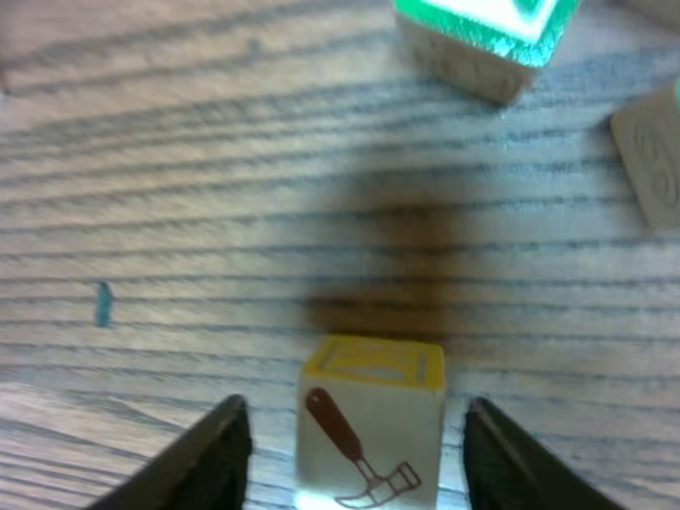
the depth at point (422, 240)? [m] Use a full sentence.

In this image, the depth of point (422, 240) is roughly 0.115 metres.

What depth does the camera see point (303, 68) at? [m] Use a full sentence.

The distance from the camera to point (303, 68) is 0.116 metres.

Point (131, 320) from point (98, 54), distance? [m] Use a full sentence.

Measured point to point, point (131, 320) and point (98, 54) are 0.074 metres apart.

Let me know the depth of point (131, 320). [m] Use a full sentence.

Point (131, 320) sits 0.133 metres from the camera.

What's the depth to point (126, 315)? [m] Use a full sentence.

Measured from the camera, point (126, 315) is 0.133 metres away.

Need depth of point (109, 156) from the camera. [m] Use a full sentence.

Seen from the camera, point (109, 156) lies at a depth of 0.129 metres.

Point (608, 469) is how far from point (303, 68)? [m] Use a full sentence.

The actual distance between point (303, 68) and point (608, 469) is close to 0.126 metres.

